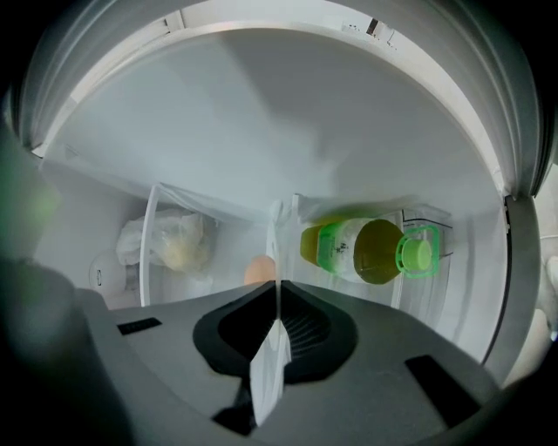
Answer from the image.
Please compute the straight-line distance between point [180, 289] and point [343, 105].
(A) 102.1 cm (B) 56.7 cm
B

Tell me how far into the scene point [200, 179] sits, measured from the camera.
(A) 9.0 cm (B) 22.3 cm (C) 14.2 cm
C

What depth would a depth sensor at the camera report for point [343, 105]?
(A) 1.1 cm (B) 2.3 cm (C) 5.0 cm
C

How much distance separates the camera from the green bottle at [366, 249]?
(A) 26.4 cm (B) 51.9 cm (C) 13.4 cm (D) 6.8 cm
C

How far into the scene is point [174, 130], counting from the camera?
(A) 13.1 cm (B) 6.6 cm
B

